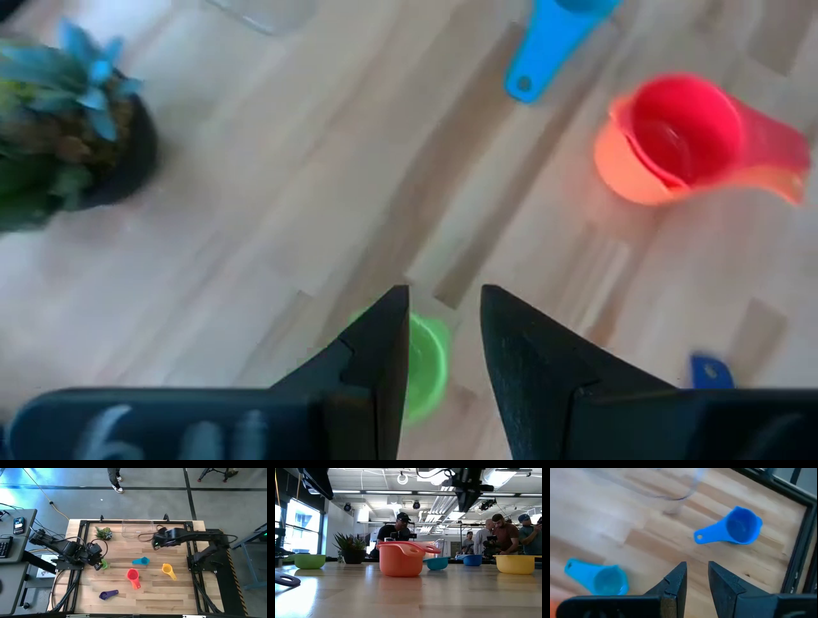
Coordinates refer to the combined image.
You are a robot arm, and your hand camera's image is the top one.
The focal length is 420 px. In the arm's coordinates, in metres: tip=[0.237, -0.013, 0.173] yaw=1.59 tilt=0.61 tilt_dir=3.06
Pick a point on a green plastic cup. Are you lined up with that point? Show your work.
Green plastic cup: at (424, 367)
Where the gripper would land if it went straight down: (409, 329)
Error right in the picture ≈ 0.009 m
Error up in the picture ≈ -0.024 m
Picture right, in the arm's axes = (cos(yaw), sin(yaw)) = (cos(1.59), sin(1.59)) = (-0.019, 1.000)
Picture up, in the arm's axes = (-sin(yaw), cos(yaw)) = (-1.000, -0.019)
Move = error right * picture right + error up * picture up = 0.009 * (-0.019, 1.000) + (-0.024) * (-1.000, -0.019) = (0.024, 0.009) m
Target = tip + move = (0.237, -0.013) + (0.024, 0.009) = (0.261, -0.004) m
Length of the move = sqrt(0.024^2 + 0.009^2) = 0.026 m
Lined up (within 0.02 m)? 0.026 >= 0.02, so no
